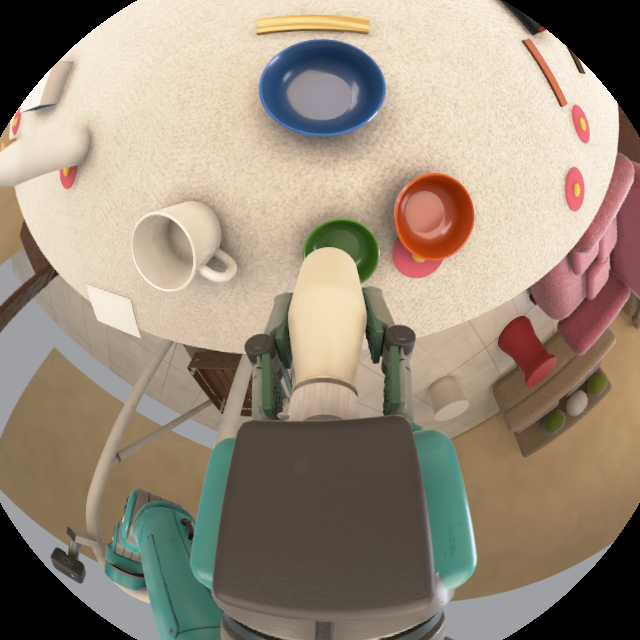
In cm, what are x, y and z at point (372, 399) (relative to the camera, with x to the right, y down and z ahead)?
(46.1, 69.8, 183.0)

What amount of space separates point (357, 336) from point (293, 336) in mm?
29

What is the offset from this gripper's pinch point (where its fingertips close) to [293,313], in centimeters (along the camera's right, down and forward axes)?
(-1.9, -0.2, -2.7)

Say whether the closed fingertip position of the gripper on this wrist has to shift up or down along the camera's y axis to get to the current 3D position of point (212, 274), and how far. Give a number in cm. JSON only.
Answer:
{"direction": "up", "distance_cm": 4.5}

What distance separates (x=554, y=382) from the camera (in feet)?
3.713

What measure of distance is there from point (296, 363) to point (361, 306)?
0.045 metres

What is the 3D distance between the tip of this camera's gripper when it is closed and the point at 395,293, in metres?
0.186

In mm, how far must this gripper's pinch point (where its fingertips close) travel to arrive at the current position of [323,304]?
36

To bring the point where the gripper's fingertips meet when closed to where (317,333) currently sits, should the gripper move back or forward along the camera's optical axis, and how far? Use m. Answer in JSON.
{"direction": "back", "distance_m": 0.045}

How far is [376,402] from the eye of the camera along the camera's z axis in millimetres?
1863

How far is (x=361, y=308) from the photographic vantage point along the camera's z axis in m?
0.111

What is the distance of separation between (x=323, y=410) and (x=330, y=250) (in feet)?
0.377

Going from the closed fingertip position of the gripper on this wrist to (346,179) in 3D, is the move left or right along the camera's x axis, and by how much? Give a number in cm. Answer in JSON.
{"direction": "right", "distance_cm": 2.3}

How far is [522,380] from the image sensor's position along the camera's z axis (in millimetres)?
1445

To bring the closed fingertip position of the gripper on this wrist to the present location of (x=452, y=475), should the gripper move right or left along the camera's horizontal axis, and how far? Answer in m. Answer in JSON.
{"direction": "right", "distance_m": 0.027}

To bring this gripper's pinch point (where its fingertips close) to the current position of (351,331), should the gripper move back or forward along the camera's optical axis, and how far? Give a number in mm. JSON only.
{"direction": "back", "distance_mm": 40}

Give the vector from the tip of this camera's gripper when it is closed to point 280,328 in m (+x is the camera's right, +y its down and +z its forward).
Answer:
(-0.026, 0.006, -0.024)

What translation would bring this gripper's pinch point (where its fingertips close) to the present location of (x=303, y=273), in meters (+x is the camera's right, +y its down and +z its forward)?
(-0.016, -0.027, -0.001)

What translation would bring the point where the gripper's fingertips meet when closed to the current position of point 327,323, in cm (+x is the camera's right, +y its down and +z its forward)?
(-0.3, 0.3, -4.2)

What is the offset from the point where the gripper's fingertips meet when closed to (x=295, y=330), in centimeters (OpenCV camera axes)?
(-1.7, 0.6, -3.5)
